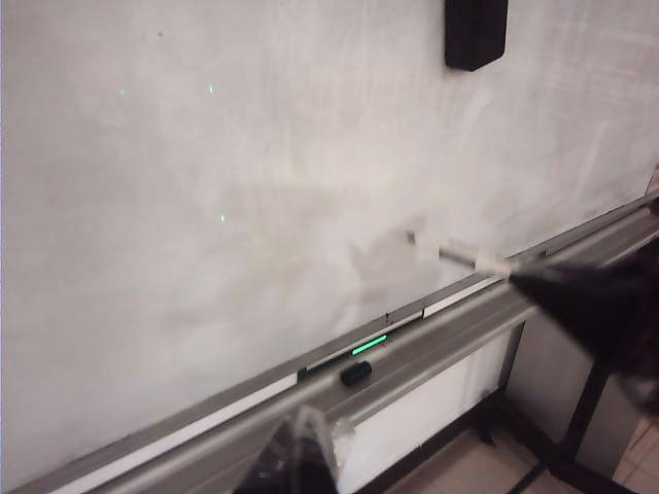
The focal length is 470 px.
- Calculate the distance from the marker located at (464,255) to the spot at pixel (245,368).
A) 87.2 cm
B) 43.8 cm
C) 22.0 cm
- C)
- Say which is nearer to the lens: the black block located at (476,31) or the tray located at (454,331).
A) the black block
B) the tray
- A)
- What's the depth of the spot at pixel (234,420) in this frame?
A) 89.1 cm
B) 43.0 cm
- B)
- the depth at the green light located at (370,345)?
A) 27.1 cm
B) 52.4 cm
- B)
- The spot at pixel (245,368) or the marker located at (464,255): which one is nearer the camera?
A) the marker located at (464,255)
B) the spot at pixel (245,368)
- A)
- Give me the depth of the spot at pixel (570,460).
A) 95.0 cm
B) 148.3 cm
C) 231.6 cm
- B)
- Depth estimate for the spot at pixel (610,62), please.
A) 60.8 cm
B) 110.5 cm
- A)
